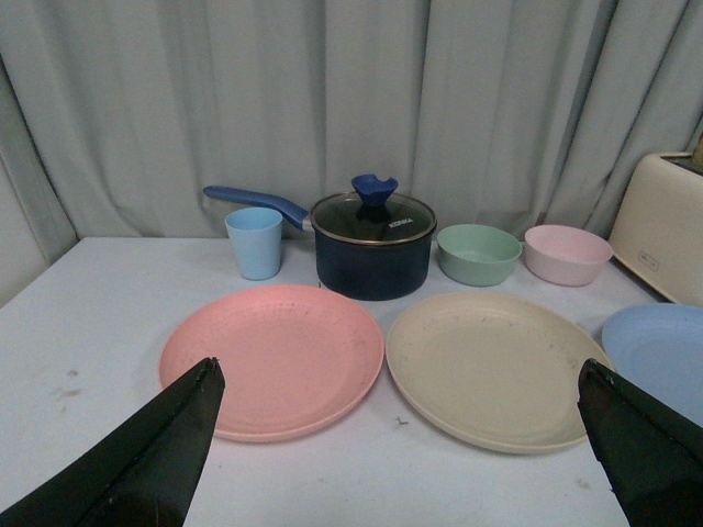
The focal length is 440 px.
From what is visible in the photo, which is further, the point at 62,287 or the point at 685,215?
the point at 62,287

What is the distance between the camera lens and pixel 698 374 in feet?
1.523

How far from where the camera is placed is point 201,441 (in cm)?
9.0

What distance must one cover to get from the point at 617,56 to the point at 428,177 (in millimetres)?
280

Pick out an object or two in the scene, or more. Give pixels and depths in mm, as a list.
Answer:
- pink plate [271, 357]: 476 mm

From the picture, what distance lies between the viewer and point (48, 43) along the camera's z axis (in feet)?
1.734

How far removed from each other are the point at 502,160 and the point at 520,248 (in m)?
0.139

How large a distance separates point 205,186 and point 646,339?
2.029ft

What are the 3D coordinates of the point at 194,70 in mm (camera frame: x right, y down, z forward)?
(-202, -257, 563)

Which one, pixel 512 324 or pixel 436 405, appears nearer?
pixel 436 405

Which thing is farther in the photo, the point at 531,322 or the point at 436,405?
the point at 531,322

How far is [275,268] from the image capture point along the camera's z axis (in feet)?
2.027

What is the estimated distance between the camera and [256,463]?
36.9 cm

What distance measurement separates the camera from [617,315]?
0.514 m

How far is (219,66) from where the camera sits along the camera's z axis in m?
0.547

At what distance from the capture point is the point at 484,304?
53.4 centimetres

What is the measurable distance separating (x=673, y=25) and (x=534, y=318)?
0.405 metres

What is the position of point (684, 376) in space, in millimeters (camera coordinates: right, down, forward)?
(356, 113, 463)
